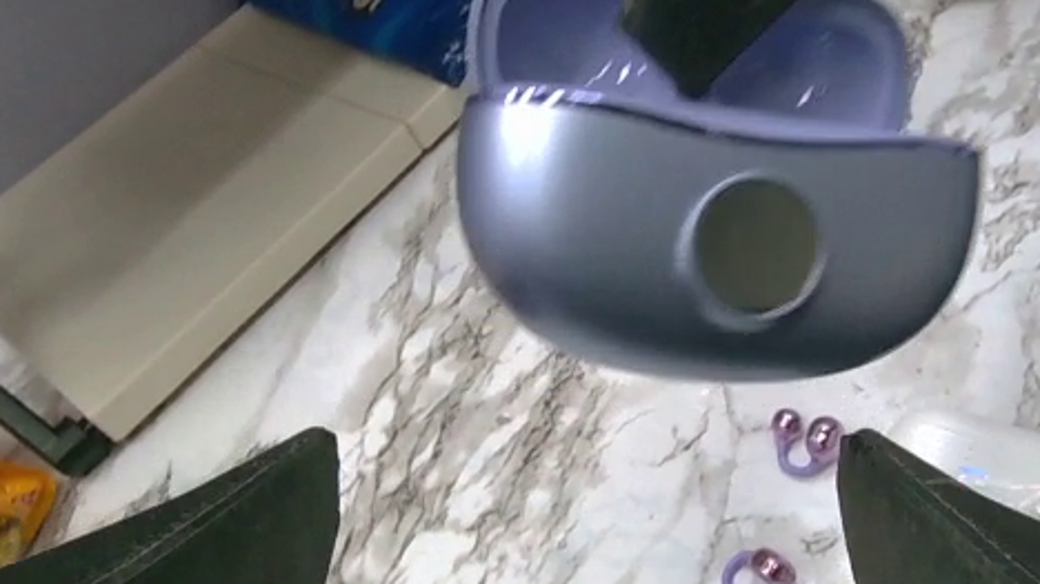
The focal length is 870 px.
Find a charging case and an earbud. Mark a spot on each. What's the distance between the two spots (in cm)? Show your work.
Charging case: at (756, 232), depth ≈ 9.3 cm
Earbud: at (770, 567), depth ≈ 31.0 cm
Gap across the image ≈ 9.9 cm
Depth gap = 31.0 − 9.3 = 21.7 cm
Total distance = √(gap across the image² + depth gap²) = √(9.9² + 21.7²) = 23.9 cm
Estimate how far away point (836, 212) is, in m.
0.094
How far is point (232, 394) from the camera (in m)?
0.446
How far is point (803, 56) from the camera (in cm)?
12.5
